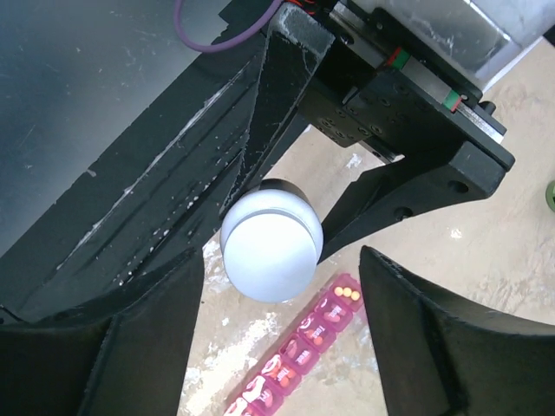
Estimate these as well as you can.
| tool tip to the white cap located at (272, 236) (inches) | 0.6 |
